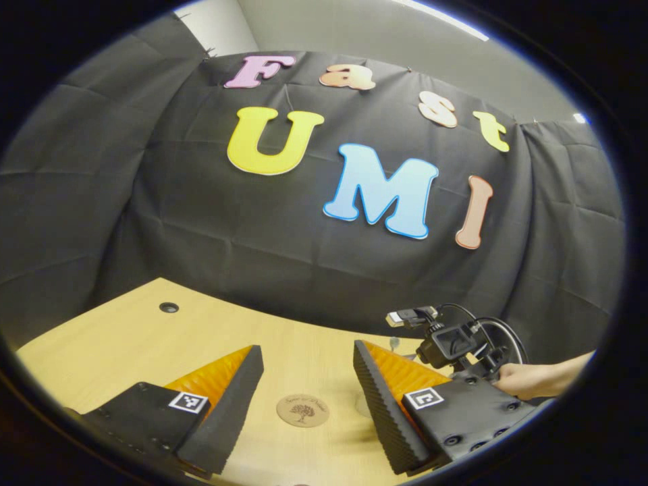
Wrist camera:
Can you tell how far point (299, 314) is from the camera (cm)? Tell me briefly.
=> I'd estimate 81.3 cm.
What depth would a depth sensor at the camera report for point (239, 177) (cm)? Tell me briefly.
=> Estimated at 77.5 cm.
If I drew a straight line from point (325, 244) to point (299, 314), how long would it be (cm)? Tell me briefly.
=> 33.4 cm
